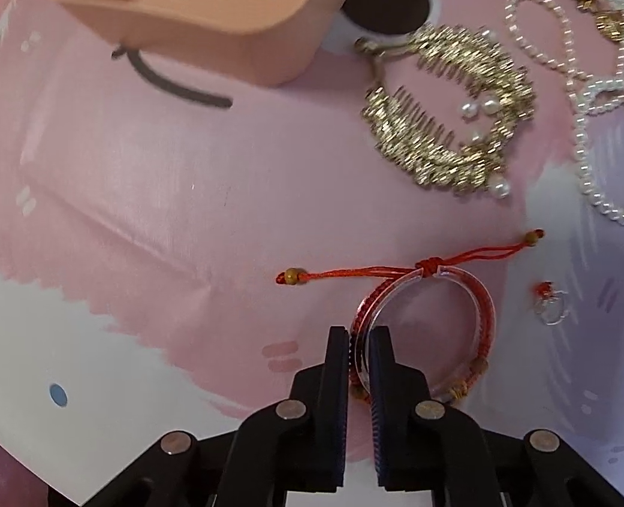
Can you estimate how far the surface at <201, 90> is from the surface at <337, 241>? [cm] 6.8
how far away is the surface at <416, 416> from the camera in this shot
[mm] 67
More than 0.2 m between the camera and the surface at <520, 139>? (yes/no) no
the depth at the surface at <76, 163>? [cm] 11.5
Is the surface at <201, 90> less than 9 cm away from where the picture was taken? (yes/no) no
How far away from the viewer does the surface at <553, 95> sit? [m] 0.107
